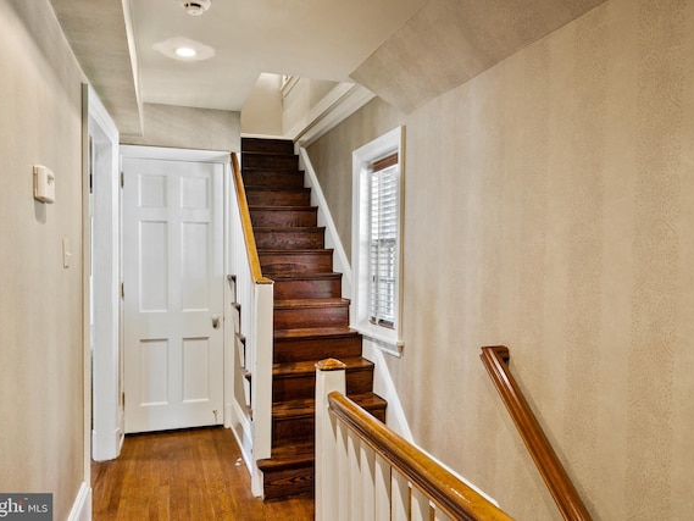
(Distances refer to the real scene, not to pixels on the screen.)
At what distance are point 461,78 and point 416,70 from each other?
0.87 feet

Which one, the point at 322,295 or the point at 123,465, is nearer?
the point at 123,465

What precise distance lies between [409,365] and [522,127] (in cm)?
156

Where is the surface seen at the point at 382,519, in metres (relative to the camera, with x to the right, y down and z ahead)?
(0.10, 0.71, 1.43)

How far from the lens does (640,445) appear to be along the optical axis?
5.03ft

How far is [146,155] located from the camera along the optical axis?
4024 millimetres

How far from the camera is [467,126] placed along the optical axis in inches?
96.6

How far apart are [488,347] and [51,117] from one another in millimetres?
1898

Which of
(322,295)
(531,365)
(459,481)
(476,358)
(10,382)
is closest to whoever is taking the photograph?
(459,481)

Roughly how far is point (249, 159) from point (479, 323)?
3.21m

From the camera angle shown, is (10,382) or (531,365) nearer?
(10,382)

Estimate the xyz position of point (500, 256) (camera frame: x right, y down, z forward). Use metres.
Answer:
(0.65, -0.02, 2.21)

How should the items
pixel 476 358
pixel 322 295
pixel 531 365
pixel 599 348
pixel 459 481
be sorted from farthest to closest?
1. pixel 322 295
2. pixel 476 358
3. pixel 531 365
4. pixel 599 348
5. pixel 459 481

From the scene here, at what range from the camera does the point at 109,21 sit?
194 cm

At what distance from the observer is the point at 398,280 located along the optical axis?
3.15 metres

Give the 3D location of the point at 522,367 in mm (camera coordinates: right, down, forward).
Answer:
(699, 427, 2067)

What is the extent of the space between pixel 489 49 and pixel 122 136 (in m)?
2.67

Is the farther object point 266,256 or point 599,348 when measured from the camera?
point 266,256

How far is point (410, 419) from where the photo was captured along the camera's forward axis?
3.06 meters

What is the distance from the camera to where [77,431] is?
7.93 feet

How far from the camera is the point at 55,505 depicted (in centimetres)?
196

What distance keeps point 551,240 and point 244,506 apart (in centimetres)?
222

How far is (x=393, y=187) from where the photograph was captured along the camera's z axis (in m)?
3.43
